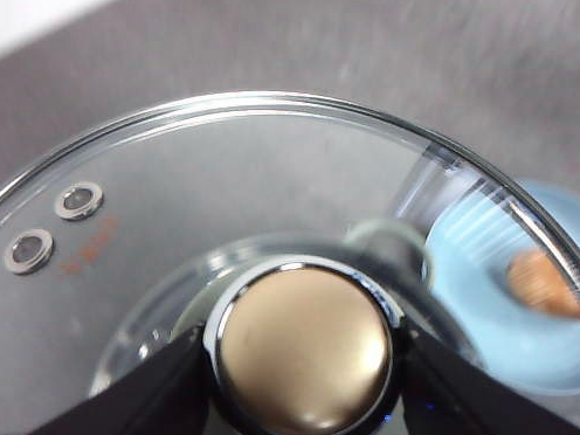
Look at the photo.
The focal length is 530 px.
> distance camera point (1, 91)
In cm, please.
59.9 centimeters
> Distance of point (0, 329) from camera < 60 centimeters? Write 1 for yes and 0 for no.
1
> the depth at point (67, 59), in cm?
62.1 centimeters
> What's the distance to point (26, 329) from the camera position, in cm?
41.3 centimeters
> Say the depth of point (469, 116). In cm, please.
58.0 centimeters
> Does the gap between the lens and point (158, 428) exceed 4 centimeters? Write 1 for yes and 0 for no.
1
